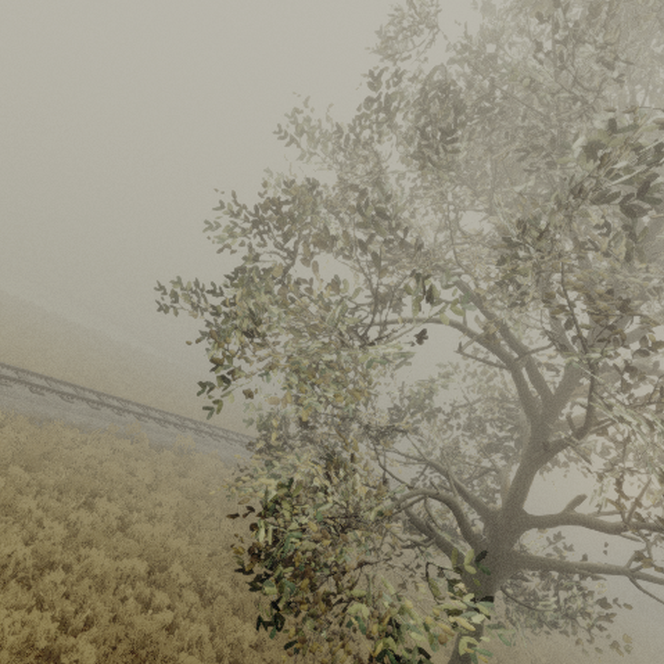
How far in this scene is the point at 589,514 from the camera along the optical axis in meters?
8.57

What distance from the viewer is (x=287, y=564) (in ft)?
19.3

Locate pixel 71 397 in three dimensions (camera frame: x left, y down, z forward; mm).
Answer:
(9708, 2413, 16246)

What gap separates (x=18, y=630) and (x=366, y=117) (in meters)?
9.25

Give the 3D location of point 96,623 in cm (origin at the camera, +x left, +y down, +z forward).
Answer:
(379, 467, 709)

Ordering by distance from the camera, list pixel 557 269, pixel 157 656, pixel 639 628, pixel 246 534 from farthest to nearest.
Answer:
pixel 639 628, pixel 246 534, pixel 157 656, pixel 557 269

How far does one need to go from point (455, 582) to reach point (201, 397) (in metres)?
33.1

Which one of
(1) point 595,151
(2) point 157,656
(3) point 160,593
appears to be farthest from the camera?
(3) point 160,593

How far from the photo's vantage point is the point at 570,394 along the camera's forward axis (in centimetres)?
948

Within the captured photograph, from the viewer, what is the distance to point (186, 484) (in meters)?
14.1

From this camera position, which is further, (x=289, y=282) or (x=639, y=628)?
(x=639, y=628)

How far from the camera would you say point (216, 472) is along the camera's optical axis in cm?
1795

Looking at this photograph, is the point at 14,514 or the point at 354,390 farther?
the point at 14,514

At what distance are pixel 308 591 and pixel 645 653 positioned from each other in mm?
28522

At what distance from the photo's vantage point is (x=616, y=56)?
18.8 feet

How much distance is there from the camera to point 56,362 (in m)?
22.1

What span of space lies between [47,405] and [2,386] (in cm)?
148

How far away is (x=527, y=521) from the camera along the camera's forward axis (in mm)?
9080

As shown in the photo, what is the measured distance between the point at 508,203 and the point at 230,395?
8.42 m

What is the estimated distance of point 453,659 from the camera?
8582 millimetres

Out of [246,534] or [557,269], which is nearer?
[557,269]

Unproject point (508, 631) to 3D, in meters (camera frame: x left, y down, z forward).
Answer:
(-1.93, 3.29, 4.99)
